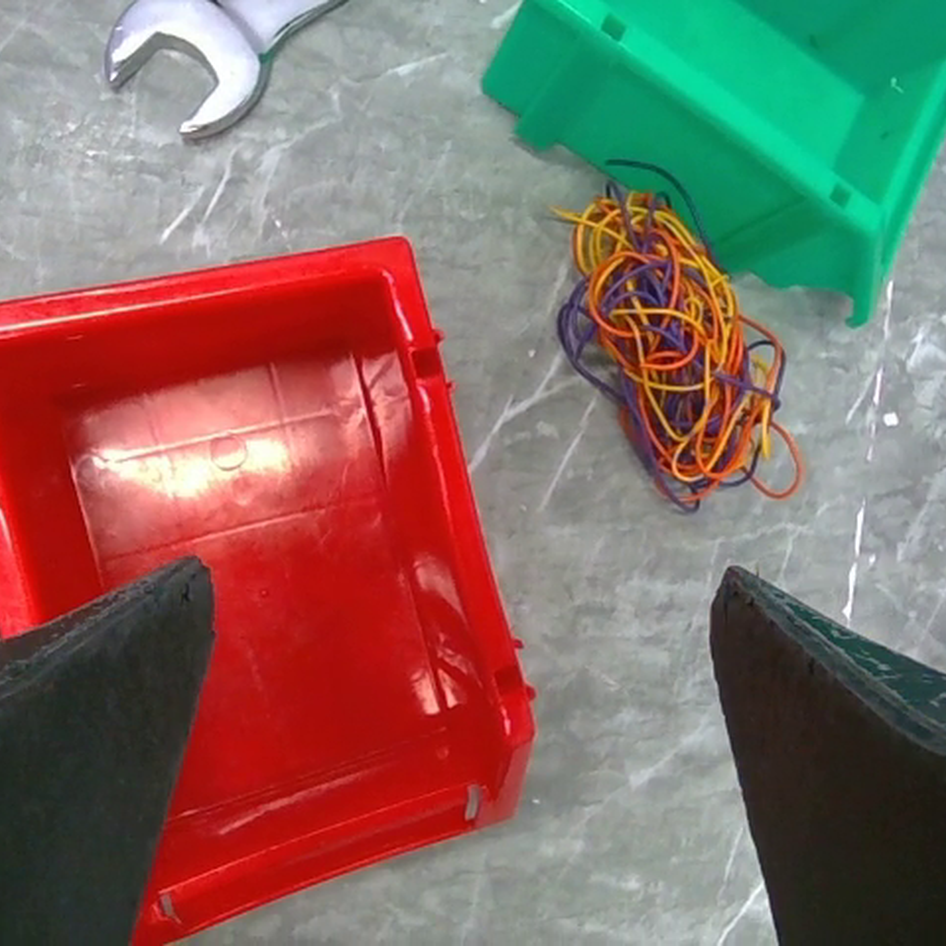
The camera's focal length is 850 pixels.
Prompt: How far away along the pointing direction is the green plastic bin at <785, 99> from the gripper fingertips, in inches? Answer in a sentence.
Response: Ignoring sideways offset, the green plastic bin at <785, 99> is ahead of the fingertips along the approach axis by 10.6 inches.

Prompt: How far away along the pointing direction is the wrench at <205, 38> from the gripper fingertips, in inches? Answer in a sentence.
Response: Ignoring sideways offset, the wrench at <205, 38> is ahead of the fingertips along the approach axis by 8.4 inches.

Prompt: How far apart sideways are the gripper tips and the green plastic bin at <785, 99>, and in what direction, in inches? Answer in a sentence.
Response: Lining my fingers up with the green plastic bin at <785, 99> takes a sideways move of 4.9 inches right.

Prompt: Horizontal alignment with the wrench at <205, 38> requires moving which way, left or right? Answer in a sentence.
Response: With respect to the fingers, the wrench at <205, 38> is located on the left.

